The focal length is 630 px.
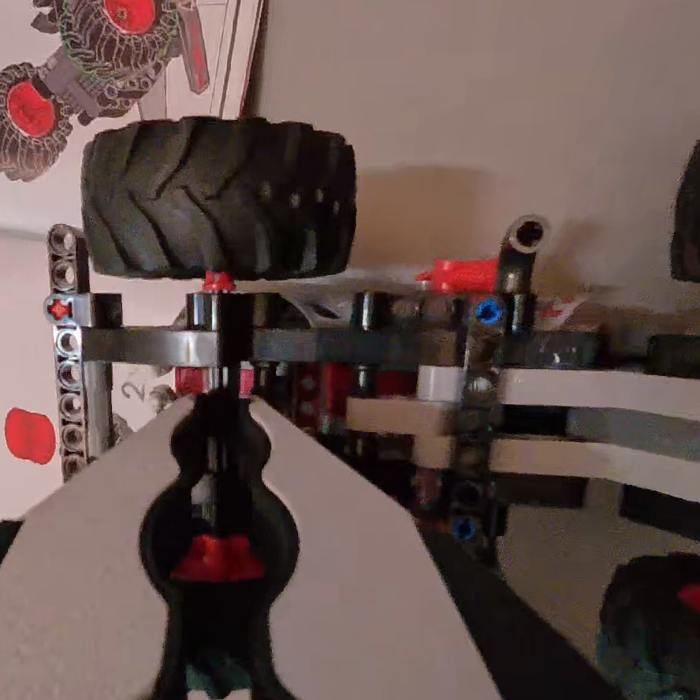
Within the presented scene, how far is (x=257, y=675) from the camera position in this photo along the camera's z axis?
0.067 meters

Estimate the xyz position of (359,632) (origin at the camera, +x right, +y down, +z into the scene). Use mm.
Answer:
(1, 36, 76)

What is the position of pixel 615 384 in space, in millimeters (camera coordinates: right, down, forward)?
(51, 9, 143)

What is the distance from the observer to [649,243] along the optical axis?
0.720 feet

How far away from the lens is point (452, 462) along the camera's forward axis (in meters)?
0.146

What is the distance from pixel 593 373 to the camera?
146 millimetres

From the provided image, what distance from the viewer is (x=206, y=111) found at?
0.735ft

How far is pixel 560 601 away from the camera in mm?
223

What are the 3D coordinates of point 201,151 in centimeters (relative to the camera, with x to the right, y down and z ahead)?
(-2.7, -3.3, 11.7)

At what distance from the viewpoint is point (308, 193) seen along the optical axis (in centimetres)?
12.3

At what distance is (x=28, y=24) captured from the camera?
0.231 metres

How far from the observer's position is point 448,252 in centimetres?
22.5
